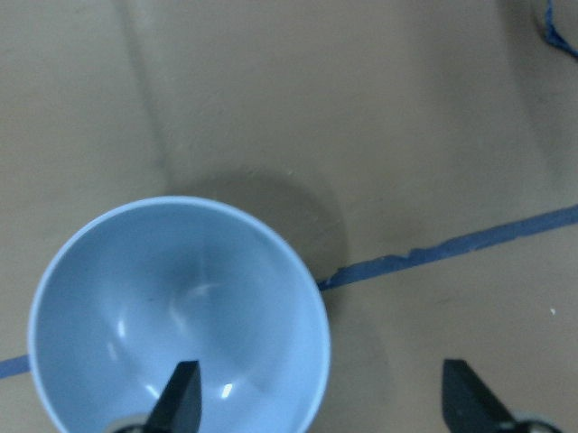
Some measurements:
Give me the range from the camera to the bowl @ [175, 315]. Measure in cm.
Approx. 23.3 centimetres.
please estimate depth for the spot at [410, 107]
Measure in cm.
Approx. 23.6 centimetres.
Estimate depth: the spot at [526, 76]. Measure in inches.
Approx. 9.2 inches.
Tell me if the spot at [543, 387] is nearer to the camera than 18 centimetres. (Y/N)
N.
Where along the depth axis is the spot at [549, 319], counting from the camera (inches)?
Approx. 9.5 inches.
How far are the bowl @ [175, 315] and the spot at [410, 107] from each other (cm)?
Approx. 17.6 centimetres.
